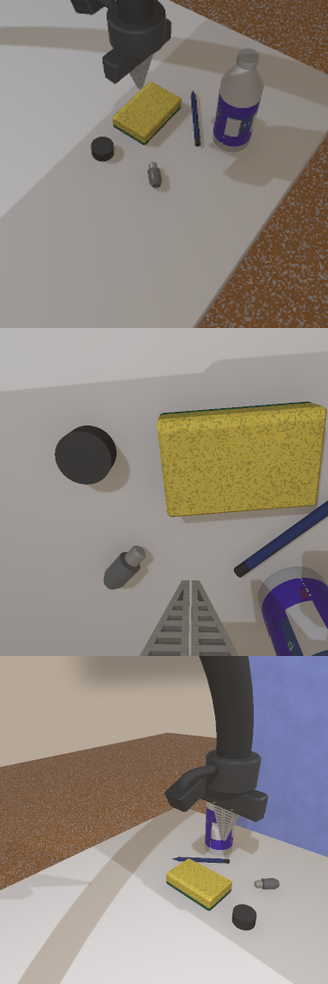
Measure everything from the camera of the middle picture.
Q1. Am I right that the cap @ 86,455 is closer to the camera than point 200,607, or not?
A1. no

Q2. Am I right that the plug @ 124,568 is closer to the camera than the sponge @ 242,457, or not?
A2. no

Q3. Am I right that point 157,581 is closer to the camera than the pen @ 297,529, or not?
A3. no

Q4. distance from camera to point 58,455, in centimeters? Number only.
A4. 20.4

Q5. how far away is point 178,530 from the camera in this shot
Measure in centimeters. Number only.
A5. 24.6

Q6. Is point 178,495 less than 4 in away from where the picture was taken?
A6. no

